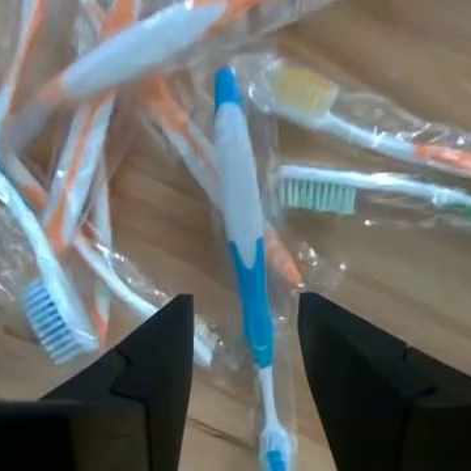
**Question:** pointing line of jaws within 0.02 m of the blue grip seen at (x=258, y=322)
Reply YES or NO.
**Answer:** NO

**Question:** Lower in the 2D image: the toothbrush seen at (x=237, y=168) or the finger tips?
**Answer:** the finger tips

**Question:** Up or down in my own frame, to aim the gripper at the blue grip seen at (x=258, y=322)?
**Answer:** down

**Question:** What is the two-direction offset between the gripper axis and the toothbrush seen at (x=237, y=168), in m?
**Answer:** left: 0.001 m; up: 0.024 m

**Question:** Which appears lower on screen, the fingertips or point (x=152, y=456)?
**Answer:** point (x=152, y=456)

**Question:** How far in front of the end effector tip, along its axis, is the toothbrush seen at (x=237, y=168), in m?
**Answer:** 0.059 m

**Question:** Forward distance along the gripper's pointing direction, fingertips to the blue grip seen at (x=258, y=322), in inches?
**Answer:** 2.0 in

